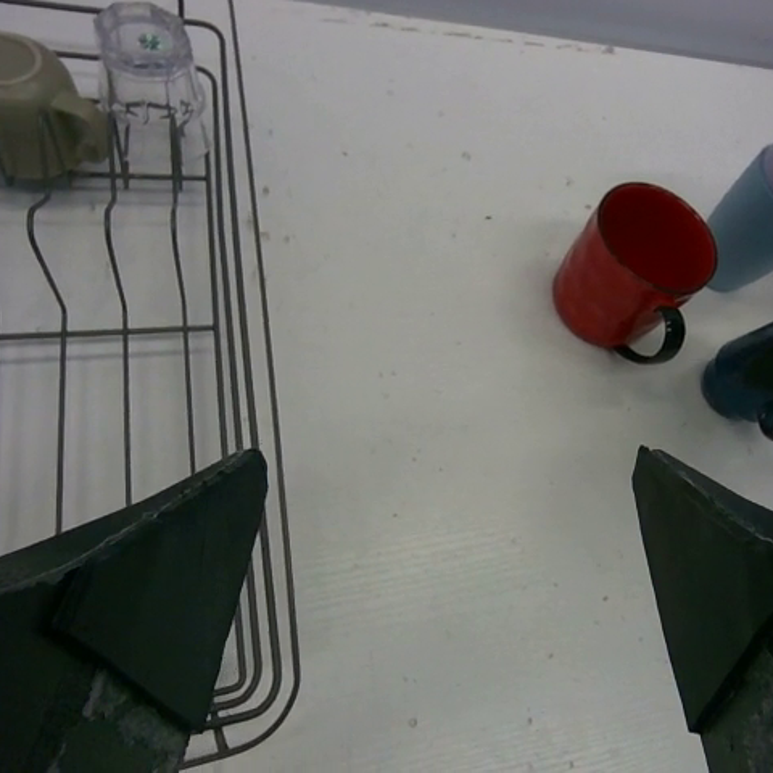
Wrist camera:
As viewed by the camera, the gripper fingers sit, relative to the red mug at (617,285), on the left.
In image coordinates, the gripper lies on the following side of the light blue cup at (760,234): left.
